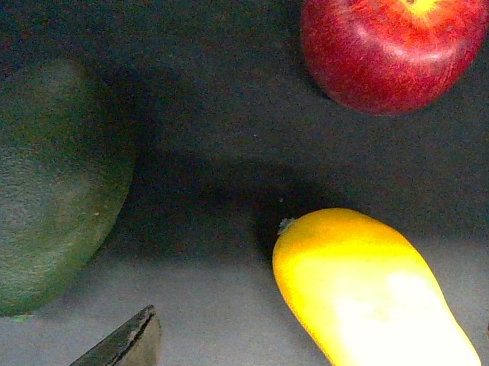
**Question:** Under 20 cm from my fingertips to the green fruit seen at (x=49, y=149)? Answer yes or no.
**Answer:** Yes

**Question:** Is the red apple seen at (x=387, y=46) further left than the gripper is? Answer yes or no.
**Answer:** No

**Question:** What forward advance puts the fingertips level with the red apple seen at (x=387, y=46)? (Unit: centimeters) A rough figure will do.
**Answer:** 9

